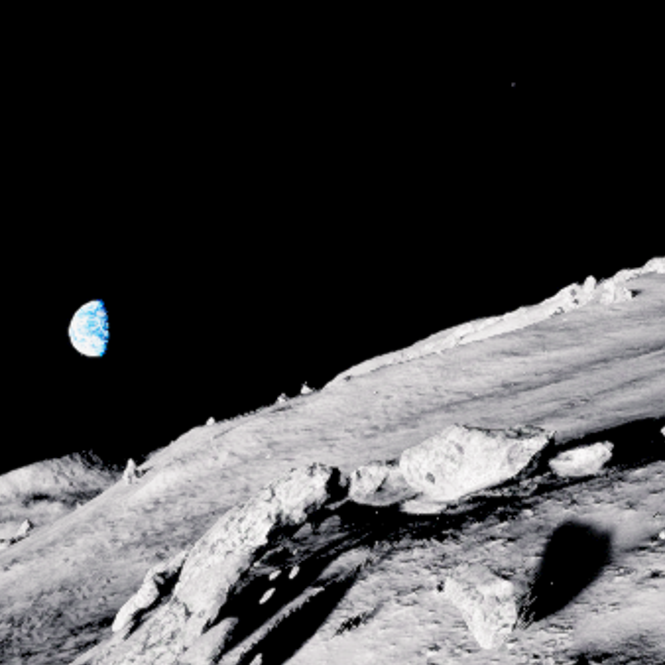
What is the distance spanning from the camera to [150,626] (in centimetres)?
639

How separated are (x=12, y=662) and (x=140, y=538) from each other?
3146 centimetres

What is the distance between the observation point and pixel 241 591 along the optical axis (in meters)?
7.85

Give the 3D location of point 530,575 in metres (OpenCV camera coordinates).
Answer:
(1.48, 1.82, 4.59)

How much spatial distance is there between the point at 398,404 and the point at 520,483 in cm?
6190

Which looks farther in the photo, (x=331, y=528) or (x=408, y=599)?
(x=331, y=528)

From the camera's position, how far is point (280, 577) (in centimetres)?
760

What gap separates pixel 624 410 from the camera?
32.9 metres

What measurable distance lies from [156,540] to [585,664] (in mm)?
54062

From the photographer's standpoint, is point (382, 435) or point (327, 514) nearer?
point (327, 514)

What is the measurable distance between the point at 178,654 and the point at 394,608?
80.8 inches

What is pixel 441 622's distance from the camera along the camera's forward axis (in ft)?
15.1

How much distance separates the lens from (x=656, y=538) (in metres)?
4.19

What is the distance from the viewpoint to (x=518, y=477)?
548 centimetres

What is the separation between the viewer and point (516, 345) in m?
76.5

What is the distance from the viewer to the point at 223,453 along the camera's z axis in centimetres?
7668

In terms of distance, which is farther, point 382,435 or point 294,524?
point 382,435

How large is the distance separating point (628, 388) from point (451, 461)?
37453mm

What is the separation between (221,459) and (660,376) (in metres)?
51.5

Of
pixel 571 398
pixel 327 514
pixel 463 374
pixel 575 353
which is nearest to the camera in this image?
pixel 327 514

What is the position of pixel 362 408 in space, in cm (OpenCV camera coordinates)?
(375, 889, 7217)

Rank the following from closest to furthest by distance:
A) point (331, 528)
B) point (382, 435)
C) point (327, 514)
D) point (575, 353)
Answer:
point (327, 514)
point (331, 528)
point (382, 435)
point (575, 353)

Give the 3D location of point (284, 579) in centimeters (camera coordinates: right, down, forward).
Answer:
(-53, 290, 745)
